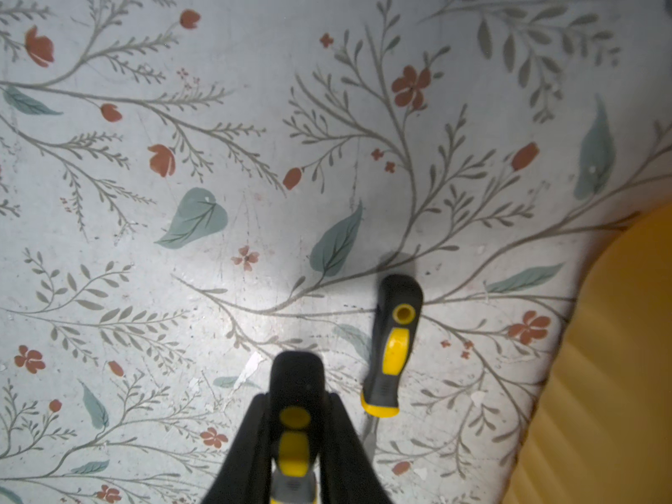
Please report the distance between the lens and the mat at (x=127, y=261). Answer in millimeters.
116 millimeters
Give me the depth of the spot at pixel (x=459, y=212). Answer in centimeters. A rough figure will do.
12 centimeters
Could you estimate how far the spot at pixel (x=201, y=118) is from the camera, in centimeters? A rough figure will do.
10 centimeters
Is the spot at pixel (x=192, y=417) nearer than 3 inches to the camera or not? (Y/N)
N
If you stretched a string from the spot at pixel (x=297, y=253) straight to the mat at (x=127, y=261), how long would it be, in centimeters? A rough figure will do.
8 centimeters
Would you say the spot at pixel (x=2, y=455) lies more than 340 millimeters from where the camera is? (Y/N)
N
